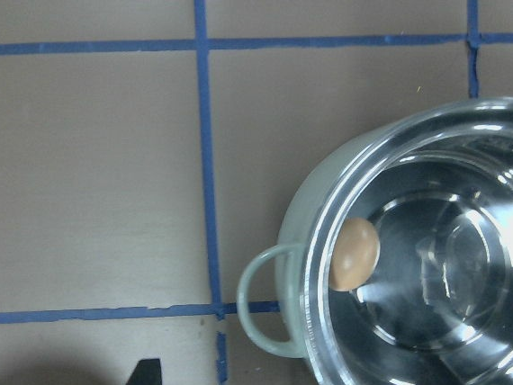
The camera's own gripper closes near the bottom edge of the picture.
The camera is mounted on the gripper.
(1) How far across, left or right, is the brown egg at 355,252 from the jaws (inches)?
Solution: 2.4 inches right, more or less.
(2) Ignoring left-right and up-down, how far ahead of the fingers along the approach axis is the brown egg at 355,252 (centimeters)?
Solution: Roughly 14.7 centimeters ahead of the tips.
